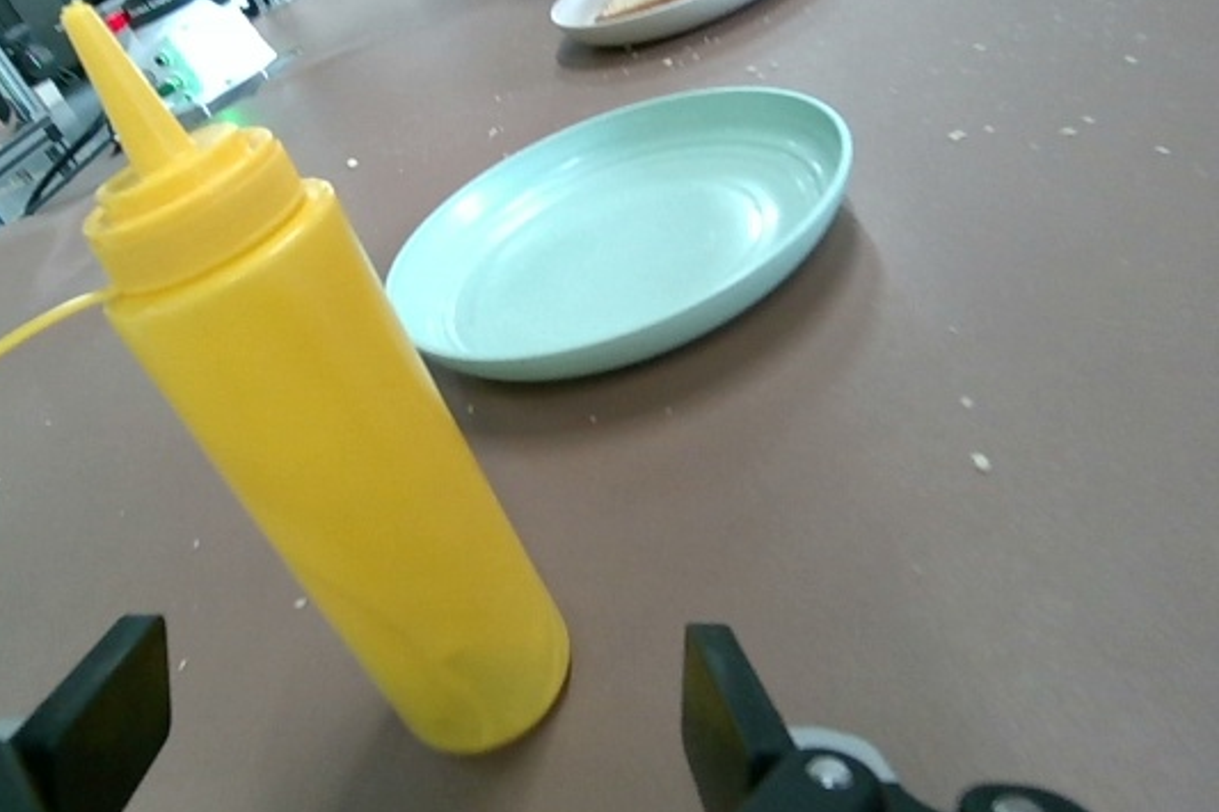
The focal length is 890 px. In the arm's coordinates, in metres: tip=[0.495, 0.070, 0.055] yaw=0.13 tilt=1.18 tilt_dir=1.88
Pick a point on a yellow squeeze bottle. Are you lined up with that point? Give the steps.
Yellow squeeze bottle: pixel (339, 456)
Spot straight below the gripper: (558, 810)
Error right in the image ≈ -0.005 m
Error up in the image ≈ 0.019 m
Image right, in the arm's axes = (cos(yaw), sin(yaw)) = (cos(0.13), sin(0.13)) = (0.992, 0.130)
Image up, in the arm's axes = (-sin(yaw), cos(yaw)) = (-0.130, 0.992)
Move = error right · image right + error up · image up = -0.005 · (0.992, 0.130) + 0.019 · (-0.130, 0.992) = (-0.007, 0.018) m
Goal = tip + move = (0.495, 0.070) + (-0.007, 0.018) = (0.488, 0.088) m
Length of the move = √((-0.007)² + 0.018²) = 0.019 m
Lined up (within 0.02 m)? 0.019 < 0.02, so yes
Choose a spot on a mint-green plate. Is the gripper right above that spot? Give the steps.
Mint-green plate: pixel (636, 236)
Spot straight below the gripper: (558, 810)
Error right in the image ≈ 0.058 m
Error up in the image ≈ 0.233 m
Image right, in the arm's axes = (cos(yaw), sin(yaw)) = (cos(0.13), sin(0.13)) = (0.992, 0.130)
Image up, in the arm's axes = (-sin(yaw), cos(yaw)) = (-0.130, 0.992)
Move = error right · image right + error up · image up = 0.058 · (0.992, 0.130) + 0.233 · (-0.130, 0.992) = (0.027, 0.239) m
Goal = tip + move = (0.495, 0.070) + (0.027, 0.239) = (0.522, 0.309) m
Length of the move = √(0.027² + 0.239²) = 0.241 m
Lined up (within 0.02 m)? 0.241 ≥ 0.02, so no
